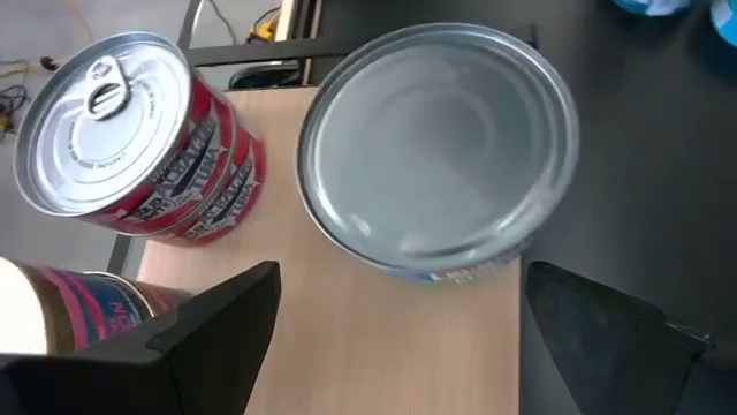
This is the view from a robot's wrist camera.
Prompt: What is the lateral distance, with direction, from the gripper tips to the pink-labelled can at x=58, y=311 (inches)?
Response: 4.0 in to the left

